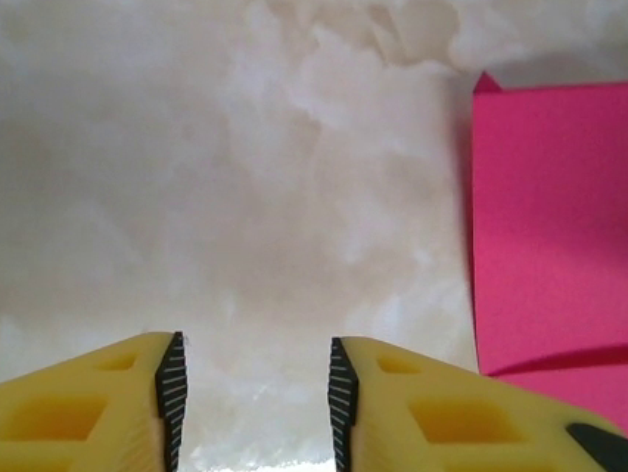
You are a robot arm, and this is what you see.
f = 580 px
Identify whether the pink paper at [596, 174] is left or right of the gripper in the image.
A. right
B. left

A. right

How far ahead of the fingertips, in the direction they point, is the pink paper at [596, 174]?
A. 106 millimetres
B. 68 millimetres
C. 166 millimetres
D. 260 millimetres

A. 106 millimetres

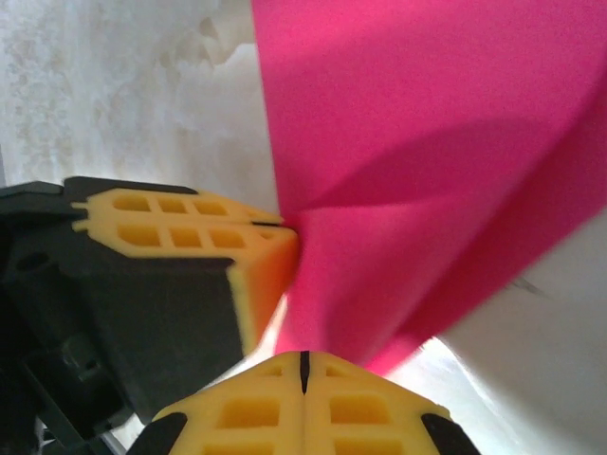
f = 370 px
Identify whether the pink sheet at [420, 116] is left or right of the gripper in the image.
A. right
B. left

A. right

How far ahead of the fingertips, in the direction they point, is the pink sheet?
A. 4 millimetres
B. 8 millimetres
C. 16 millimetres
D. 30 millimetres

D. 30 millimetres

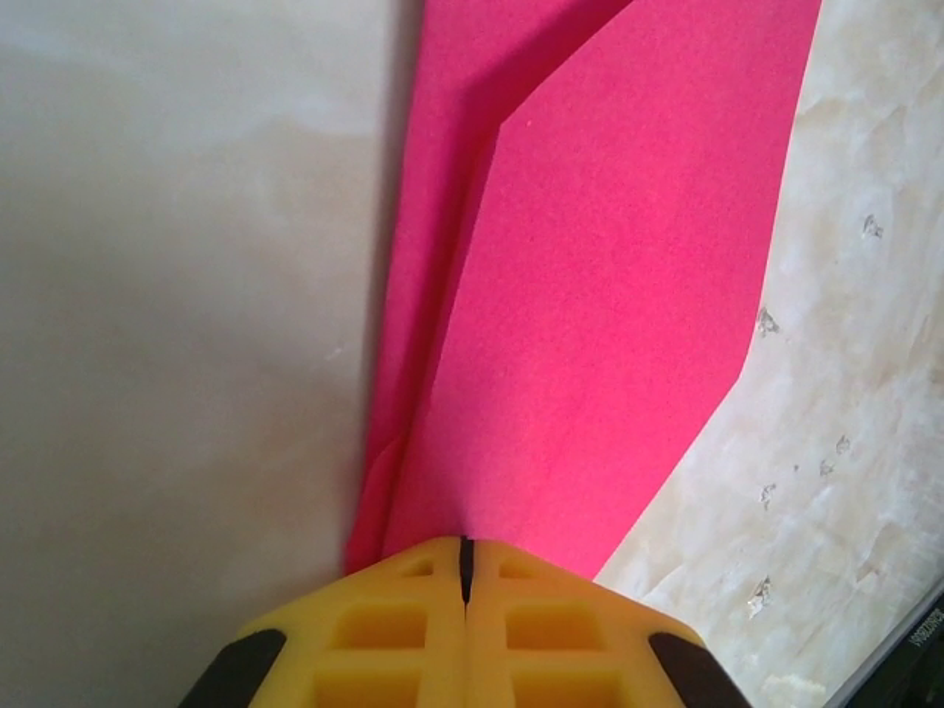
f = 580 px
Identify whether the pink sheet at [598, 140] is left or right of the gripper in the image.
A. left
B. right

B. right

How far ahead of the fingertips, in the direction they point, is the pink sheet?

25 millimetres

